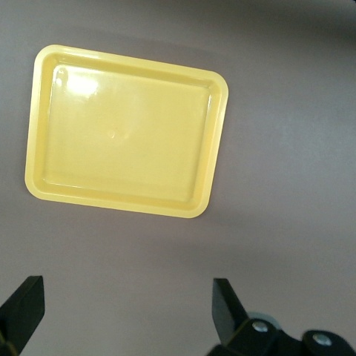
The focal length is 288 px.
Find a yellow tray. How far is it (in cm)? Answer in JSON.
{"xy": [125, 130], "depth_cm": 52.8}
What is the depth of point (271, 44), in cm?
52.1
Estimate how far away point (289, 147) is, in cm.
55.4
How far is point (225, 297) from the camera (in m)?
0.125
